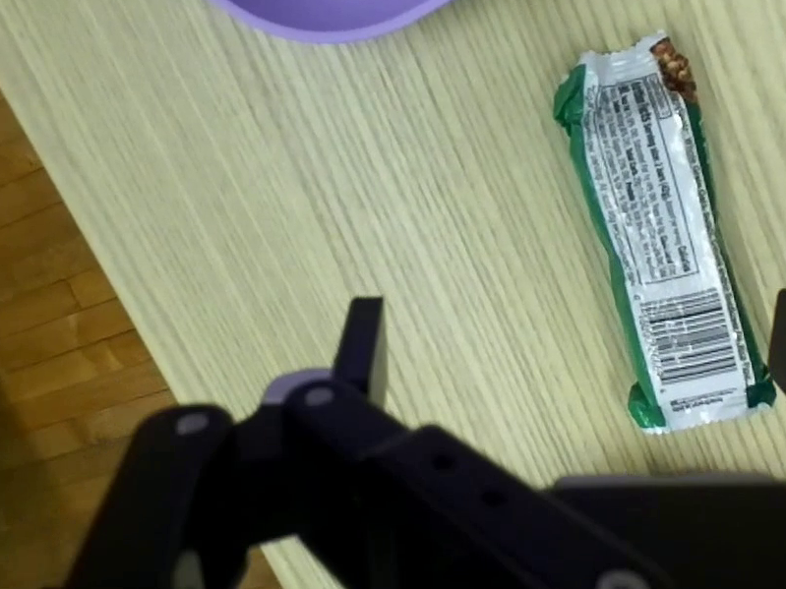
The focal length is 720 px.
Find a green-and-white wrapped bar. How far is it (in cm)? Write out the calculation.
Position in the image: (666, 238)
Opposite edges: (609, 52), (707, 423)
Size in pixels = √((707 − 609)² + (423 − 52)²) = 384 px
Actual size ≈ 13.1 cm
Distance from the camera = focal length × actual size ÷ size in pixels = 720 × 13.1 ÷ 384 = 24.6 cm
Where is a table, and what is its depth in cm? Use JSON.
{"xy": [417, 209], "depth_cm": 26.7}
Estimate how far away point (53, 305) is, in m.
1.196
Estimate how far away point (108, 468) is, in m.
1.277
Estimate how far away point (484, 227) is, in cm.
26.5
